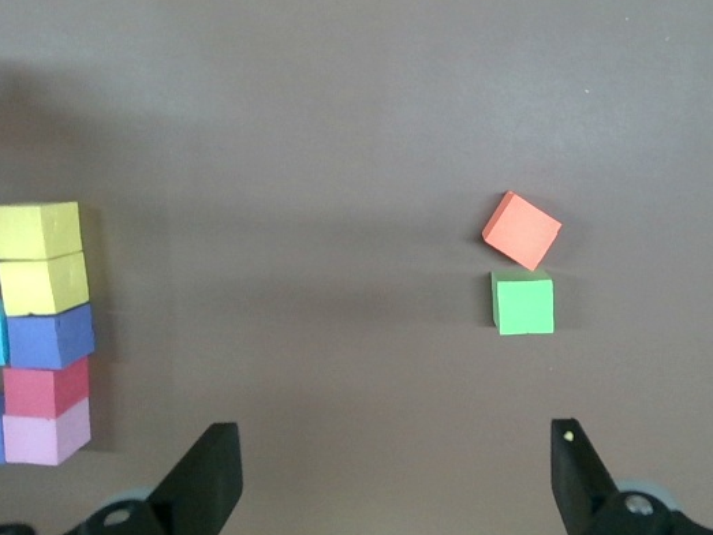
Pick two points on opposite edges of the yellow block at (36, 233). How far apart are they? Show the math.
True size ≈ 6.0 cm
Edges: (35, 203), (37, 258)
Apparent size = √((37 − 35)² + (258 − 203)²) = 55 px
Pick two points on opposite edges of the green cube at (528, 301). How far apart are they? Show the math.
True size ≈ 6.2 cm
Edges: (493, 303), (552, 300)
Apparent size = √((552 − 493)² + (303 − 300)²) = 59 px
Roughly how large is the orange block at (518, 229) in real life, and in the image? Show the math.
True size ≈ 6.9 cm
Edges: (493, 213), (548, 248)
Apparent size = √((548 − 493)² + (248 − 213)²) = 65 px
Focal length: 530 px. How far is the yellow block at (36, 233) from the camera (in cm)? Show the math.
Distance = focal length × true size / apparent size = 530 × 6.0 / 55 = 57.8 cm
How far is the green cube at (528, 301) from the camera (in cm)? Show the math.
Distance = focal length × true size / apparent size = 530 × 6.2 / 59 = 55.7 cm
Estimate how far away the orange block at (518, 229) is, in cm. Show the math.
Distance = focal length × true size / apparent size = 530 × 6.9 / 65 = 56.3 cm
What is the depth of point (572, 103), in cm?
58.8
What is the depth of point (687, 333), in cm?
62.0
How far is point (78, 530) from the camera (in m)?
0.103
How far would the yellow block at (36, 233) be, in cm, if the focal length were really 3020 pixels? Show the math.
Distance = focal length × true size / apparent size = 3020 × 6.0 / 55 = 329.5 cm
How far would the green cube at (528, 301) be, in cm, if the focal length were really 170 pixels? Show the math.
Distance = focal length × true size / apparent size = 170 × 6.2 / 59 = 17.9 cm
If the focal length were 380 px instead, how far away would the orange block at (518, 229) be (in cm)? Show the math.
Distance = focal length × true size / apparent size = 380 × 6.9 / 65 = 40.3 cm
